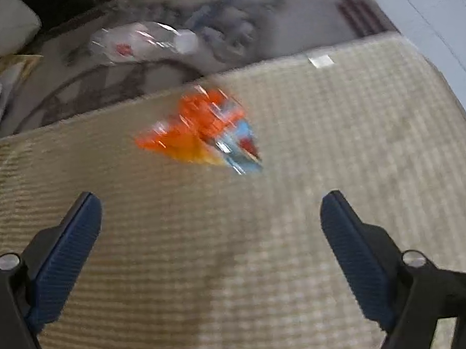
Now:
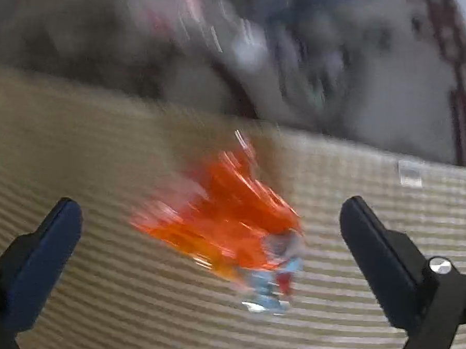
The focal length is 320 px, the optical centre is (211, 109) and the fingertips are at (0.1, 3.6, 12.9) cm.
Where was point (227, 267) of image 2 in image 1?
[203, 148]
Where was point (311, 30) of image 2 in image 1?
[225, 17]
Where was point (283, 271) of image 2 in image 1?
[242, 133]
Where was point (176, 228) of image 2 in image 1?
[163, 139]
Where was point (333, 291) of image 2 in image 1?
[295, 143]
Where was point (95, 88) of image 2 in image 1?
[96, 109]
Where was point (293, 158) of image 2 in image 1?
[232, 84]
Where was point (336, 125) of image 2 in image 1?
[256, 58]
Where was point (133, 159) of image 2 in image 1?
[130, 129]
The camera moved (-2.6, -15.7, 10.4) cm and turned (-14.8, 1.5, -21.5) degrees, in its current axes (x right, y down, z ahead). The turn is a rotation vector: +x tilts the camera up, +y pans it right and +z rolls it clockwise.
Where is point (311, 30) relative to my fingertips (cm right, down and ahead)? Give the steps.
In image 1: (225, 17)
Lens distortion: small
Corrected for the turn = (225, 17) rotated by (14.8, -1.5, 21.5) degrees = (271, -68)
Shift in y = -68 − 30 = -98 px
Pixels from centre = -68 − 109 = -177 px
Depth = (focal length × move down − pixels from centre × move ahead) / shift = (320 × (-15.7) − (-177) × 10.4) / (-98) = (-5024 − (-1840.8)) / (-98) = -3183.2 / (-98) = 32.5 cm
Right of the camera ≈ 10.7 cm
Down from the camera ≈ -8.5 cm
Offset = (right, down, depth) − fingertips = (10.7, -8.5, 32.5) − (0.1, 3.6, 12.9) = (10.6, -12.1, 19.6) cm
Between the fingers? no
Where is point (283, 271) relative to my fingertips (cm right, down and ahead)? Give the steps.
In image 1: (242, 133)
Lens distortion: too large to triangulate
Estimated depth ≈ 17.8 cm
Right of the camera ≈ 4.5 cm
Down from the camera ≈ 10.2 cm
Offset = (right, down, depth) − fingertips = (4.5, 10.2, 17.8) − (0.1, 3.6, 12.9) = (4.4, 6.6, 4.9) cm
Between the fingers? no
